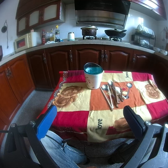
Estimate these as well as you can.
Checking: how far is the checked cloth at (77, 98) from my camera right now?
44.6 cm
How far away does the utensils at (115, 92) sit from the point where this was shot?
45.4 cm
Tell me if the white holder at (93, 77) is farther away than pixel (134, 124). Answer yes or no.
yes
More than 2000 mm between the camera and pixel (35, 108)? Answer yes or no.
no
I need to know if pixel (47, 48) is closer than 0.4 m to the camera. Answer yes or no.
no
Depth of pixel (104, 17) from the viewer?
98.1 cm
